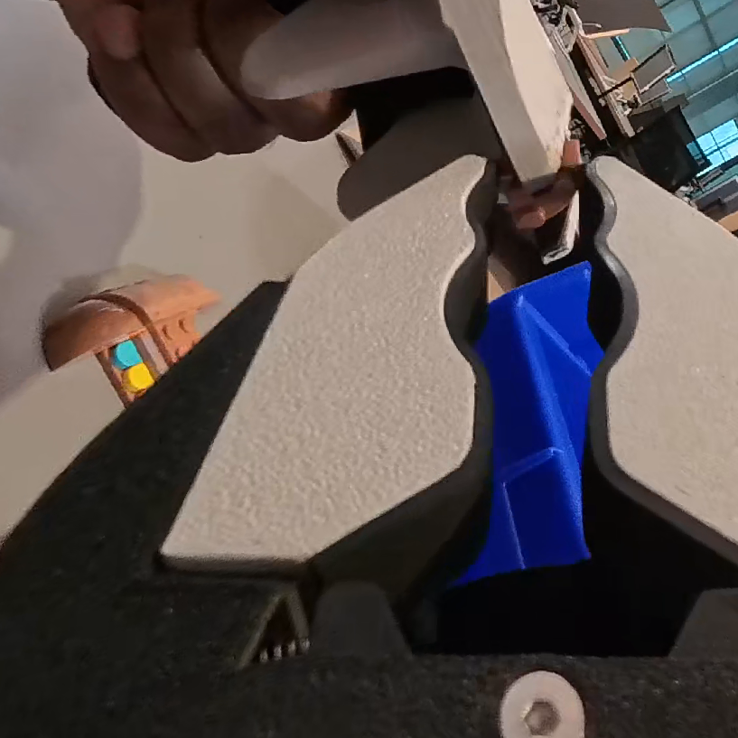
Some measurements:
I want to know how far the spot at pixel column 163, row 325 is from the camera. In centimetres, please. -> That's 25.3 centimetres.
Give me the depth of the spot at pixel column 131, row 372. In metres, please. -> The depth is 0.252 metres.
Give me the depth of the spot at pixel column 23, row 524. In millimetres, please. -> About 79 millimetres.
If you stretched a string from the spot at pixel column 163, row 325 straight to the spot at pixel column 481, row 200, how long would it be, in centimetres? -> About 15.8 centimetres apart.
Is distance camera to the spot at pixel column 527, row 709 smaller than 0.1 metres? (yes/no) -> Yes
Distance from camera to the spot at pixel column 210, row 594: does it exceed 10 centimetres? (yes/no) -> No
